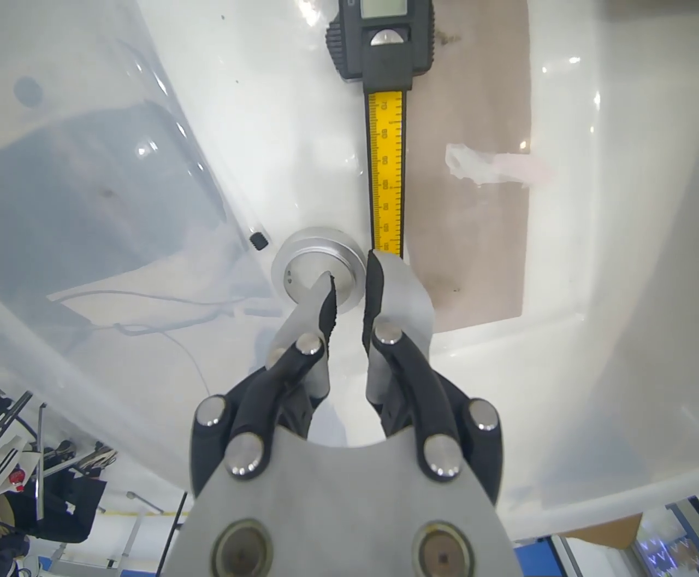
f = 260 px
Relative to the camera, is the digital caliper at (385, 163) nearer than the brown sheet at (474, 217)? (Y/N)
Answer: Y.
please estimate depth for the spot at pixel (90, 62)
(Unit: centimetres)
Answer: ~9.2 centimetres.
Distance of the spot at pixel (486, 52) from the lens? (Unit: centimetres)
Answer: ~9.2 centimetres.
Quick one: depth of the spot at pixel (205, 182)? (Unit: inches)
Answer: ~4.7 inches.
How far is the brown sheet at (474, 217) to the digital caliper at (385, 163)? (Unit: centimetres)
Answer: ~5.5 centimetres.
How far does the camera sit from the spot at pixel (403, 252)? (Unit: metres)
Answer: ~0.127 metres.
